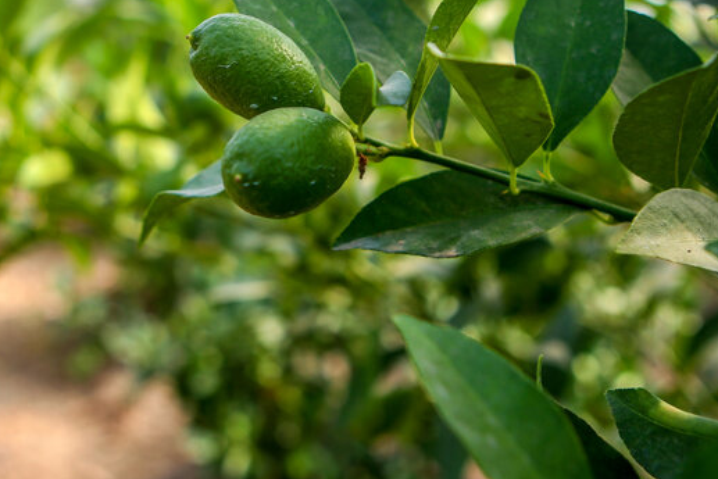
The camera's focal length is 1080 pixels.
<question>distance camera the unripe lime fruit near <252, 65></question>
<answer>approx. 0.308 m</answer>
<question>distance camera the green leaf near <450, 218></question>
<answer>approx. 0.346 m</answer>
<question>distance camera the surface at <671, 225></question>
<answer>approx. 0.305 m</answer>
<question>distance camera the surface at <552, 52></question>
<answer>approx. 0.363 m</answer>
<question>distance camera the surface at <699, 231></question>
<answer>approx. 0.308 m</answer>
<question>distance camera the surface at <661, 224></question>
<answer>approx. 0.303 m</answer>
